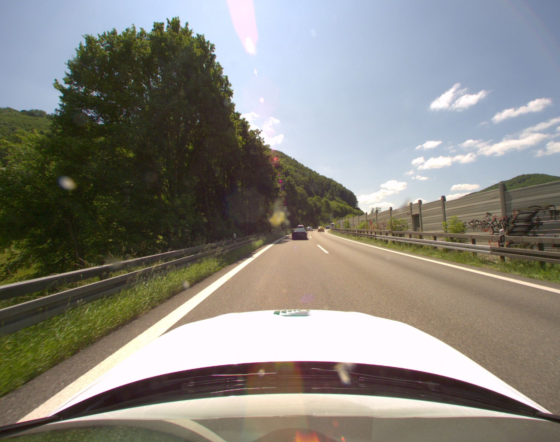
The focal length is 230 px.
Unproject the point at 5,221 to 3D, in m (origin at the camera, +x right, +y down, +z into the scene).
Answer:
(-13.34, 0.02, 11.56)

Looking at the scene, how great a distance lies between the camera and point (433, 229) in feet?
48.8

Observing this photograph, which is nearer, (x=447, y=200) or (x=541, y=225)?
(x=541, y=225)

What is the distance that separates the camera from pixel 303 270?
767cm

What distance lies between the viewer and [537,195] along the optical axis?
8.53 metres

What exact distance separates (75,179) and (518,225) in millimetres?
21613

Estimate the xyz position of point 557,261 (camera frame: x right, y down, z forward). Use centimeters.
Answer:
(785, 113, 604)

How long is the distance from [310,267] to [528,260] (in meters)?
7.56

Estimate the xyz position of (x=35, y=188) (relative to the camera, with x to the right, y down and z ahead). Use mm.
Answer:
(-12864, -1688, 12466)

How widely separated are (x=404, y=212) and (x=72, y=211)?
22.7m

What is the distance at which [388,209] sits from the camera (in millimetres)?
22075

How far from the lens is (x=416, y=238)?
1344 cm

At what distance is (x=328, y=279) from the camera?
20.7 feet

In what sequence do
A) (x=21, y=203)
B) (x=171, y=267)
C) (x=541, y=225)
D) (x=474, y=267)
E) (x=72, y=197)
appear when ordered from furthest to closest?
(x=72, y=197) > (x=21, y=203) > (x=541, y=225) > (x=474, y=267) > (x=171, y=267)

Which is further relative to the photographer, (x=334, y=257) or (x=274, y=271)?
(x=334, y=257)

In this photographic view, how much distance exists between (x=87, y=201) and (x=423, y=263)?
688 inches

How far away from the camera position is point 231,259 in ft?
34.1

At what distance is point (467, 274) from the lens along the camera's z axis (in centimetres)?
650

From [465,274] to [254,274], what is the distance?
253 inches

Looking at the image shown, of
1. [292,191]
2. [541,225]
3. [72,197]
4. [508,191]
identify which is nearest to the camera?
[541,225]

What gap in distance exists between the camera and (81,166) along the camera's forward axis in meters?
12.0

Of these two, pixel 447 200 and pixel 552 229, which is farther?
pixel 447 200

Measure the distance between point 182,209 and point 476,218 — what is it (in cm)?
1697
